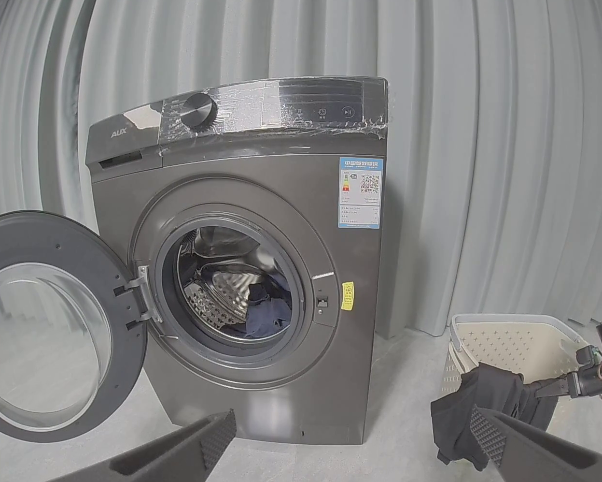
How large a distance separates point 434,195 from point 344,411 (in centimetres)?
85.3

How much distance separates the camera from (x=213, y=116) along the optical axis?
0.387m

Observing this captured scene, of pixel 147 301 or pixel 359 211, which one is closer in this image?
pixel 359 211

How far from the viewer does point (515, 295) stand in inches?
34.76

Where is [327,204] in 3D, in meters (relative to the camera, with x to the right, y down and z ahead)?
(0.041, -0.058, 0.397)

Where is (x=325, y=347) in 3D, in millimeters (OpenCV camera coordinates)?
(44, 209, 462)

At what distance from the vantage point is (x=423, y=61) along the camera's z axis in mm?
770

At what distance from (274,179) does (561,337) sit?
84.5cm

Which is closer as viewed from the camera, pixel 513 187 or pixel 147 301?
pixel 147 301

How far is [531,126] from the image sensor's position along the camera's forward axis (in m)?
0.746

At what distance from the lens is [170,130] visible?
406 millimetres

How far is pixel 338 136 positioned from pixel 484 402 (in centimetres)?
53.0

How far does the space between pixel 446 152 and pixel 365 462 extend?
108.7 cm

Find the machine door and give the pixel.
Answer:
(30, 323)

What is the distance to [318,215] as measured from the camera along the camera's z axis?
40.4cm

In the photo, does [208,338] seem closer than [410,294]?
Yes

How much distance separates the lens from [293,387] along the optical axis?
496 millimetres

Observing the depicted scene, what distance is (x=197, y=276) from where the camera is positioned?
32.18 inches
